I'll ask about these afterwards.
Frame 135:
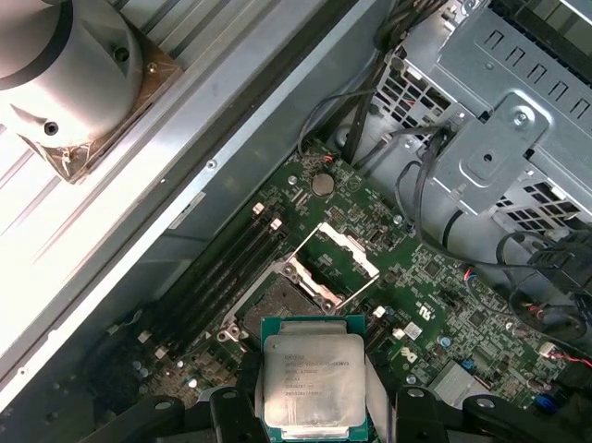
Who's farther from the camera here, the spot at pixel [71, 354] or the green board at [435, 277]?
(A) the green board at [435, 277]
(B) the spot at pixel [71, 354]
A
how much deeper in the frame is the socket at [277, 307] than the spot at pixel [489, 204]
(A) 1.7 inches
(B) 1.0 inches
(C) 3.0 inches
C
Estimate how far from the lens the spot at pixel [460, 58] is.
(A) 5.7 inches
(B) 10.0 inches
B
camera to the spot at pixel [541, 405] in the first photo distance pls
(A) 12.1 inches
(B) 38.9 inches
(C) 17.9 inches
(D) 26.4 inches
A
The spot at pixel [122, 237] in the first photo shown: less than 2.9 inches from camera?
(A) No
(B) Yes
A
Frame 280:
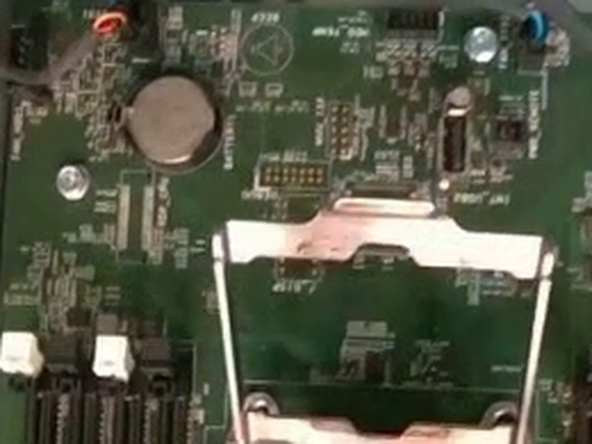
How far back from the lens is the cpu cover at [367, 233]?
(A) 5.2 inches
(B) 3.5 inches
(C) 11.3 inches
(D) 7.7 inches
D
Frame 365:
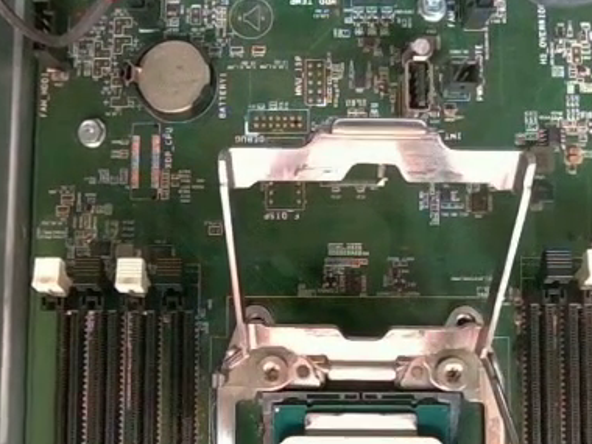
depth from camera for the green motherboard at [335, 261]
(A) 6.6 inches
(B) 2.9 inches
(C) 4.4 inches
A
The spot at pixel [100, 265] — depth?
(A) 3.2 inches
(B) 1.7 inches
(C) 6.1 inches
C
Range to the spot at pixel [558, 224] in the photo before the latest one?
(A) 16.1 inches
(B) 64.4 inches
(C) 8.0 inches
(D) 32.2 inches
C
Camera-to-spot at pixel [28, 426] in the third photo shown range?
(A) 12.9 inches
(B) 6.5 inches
B
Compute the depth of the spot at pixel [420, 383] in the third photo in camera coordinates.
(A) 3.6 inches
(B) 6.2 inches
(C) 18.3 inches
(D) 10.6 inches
B
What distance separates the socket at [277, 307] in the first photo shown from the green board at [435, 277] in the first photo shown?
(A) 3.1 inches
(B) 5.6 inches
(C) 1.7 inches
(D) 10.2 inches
B
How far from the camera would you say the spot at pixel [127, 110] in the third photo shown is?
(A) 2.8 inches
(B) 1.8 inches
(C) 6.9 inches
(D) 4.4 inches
C
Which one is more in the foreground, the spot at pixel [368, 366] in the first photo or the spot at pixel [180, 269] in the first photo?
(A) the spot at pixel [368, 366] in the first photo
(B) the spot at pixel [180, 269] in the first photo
A
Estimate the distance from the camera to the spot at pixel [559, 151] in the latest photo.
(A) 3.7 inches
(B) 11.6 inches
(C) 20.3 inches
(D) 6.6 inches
D
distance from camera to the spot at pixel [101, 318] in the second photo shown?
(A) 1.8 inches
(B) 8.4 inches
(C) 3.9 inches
B
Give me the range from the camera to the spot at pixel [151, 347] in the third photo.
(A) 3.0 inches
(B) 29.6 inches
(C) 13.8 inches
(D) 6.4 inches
D
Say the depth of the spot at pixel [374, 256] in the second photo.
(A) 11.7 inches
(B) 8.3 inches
B
